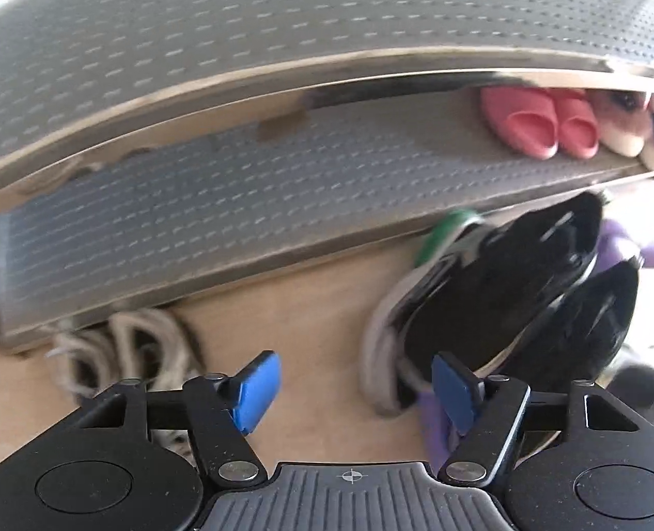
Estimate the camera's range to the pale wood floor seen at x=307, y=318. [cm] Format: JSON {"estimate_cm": 46.4}
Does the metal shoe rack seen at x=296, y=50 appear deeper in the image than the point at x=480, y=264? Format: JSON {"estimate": false}
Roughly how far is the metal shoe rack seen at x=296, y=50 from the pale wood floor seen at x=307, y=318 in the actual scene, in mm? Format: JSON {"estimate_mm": 325}
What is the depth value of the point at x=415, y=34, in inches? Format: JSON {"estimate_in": 8.4}
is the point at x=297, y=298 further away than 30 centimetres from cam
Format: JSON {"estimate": true}
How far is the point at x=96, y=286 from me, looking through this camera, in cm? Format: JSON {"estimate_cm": 41.0}
